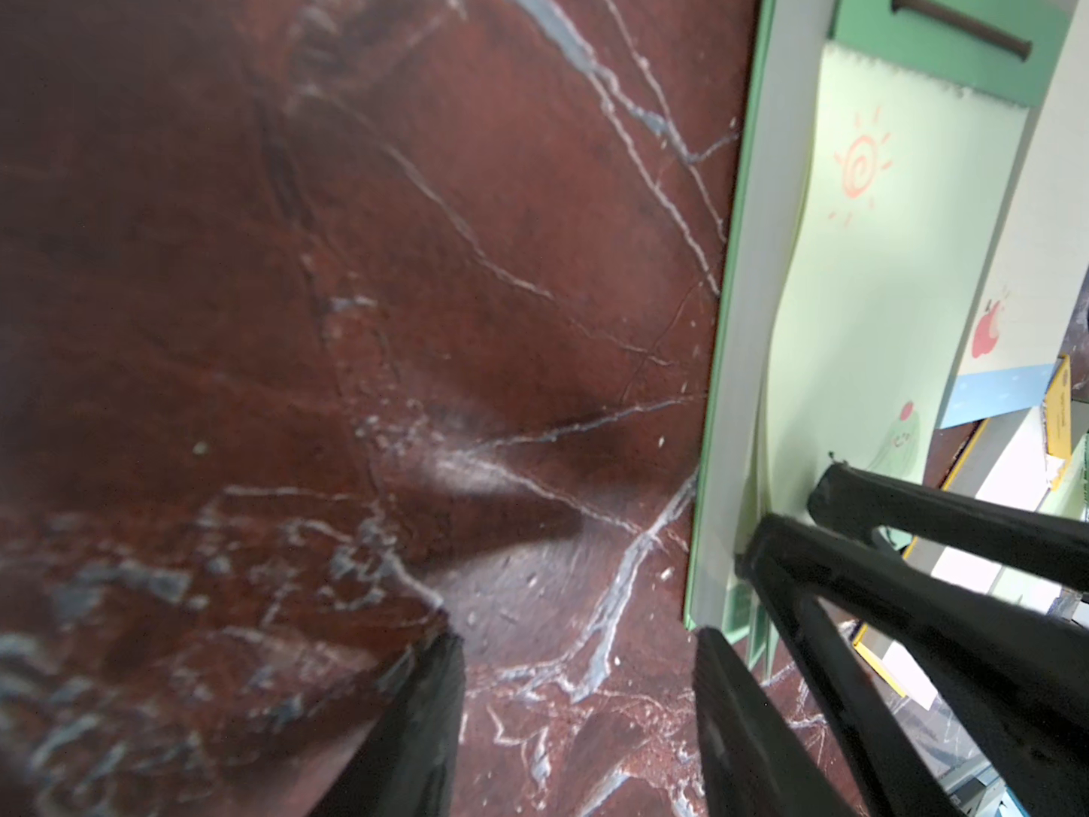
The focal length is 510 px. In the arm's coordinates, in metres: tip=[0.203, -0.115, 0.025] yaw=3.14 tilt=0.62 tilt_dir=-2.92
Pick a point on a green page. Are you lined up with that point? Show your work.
Green page: pixel (916, 141)
Going straight down, the gripper lands at: (539, 604)
Offset right in the image ~ 0.087 m
Offset up in the image ~ 0.085 m
Image right, in the arm's axes = (cos(yaw), sin(yaw)) = (cos(3.14), sin(3.14)) = (-1.000, 0.002)
Image up, in the arm's axes = (-sin(yaw), cos(yaw)) = (-0.002, -1.000)
Move = offset right * image right + offset up * image up = 0.087 * (-1.000, 0.002) + 0.085 * (-0.002, -1.000) = (-0.087, -0.085) m
Target = tip + move = (0.203, -0.115) + (-0.087, -0.085) = (0.116, -0.200) m
Distance to move = sqrt((-0.087)**2 + (-0.085)**2) = 0.122 m
Lined up (within 0.02 m)? 0.122 >= 0.02, so no
